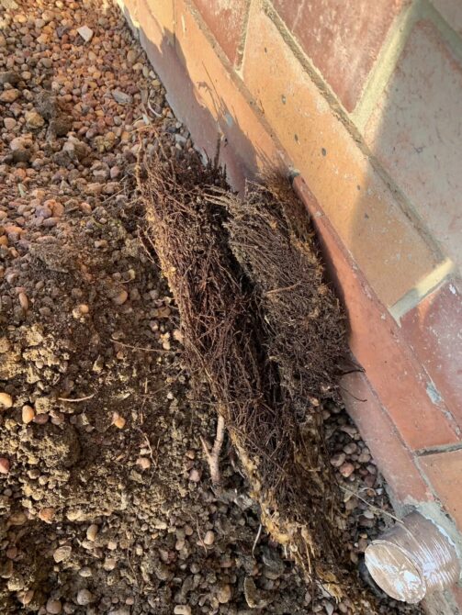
Q: How long is the red brick located at x=334, y=165 in reality, in mm?
A: 225 millimetres
Q: depth from camera for the red brick located at x=334, y=165
[mm]
A: 570 millimetres
Q: How long is the tree root located at x=215, y=451, in mm?
A: 57 millimetres
